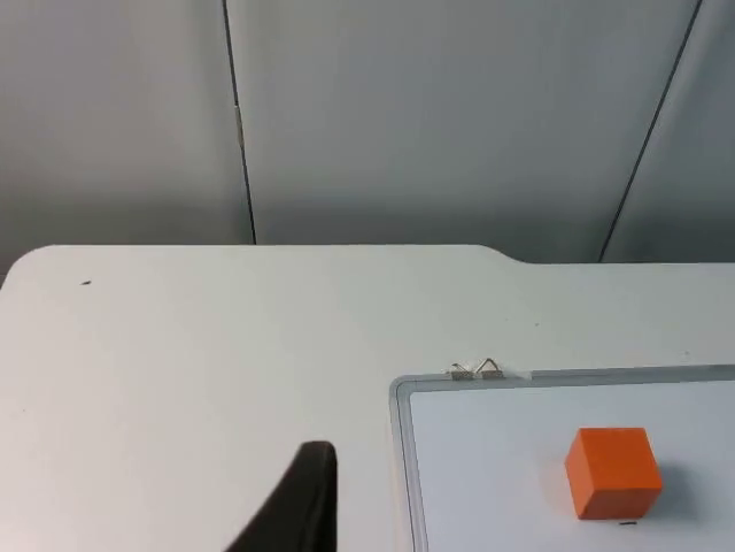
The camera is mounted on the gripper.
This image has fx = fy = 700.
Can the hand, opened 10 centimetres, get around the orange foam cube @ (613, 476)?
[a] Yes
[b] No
a
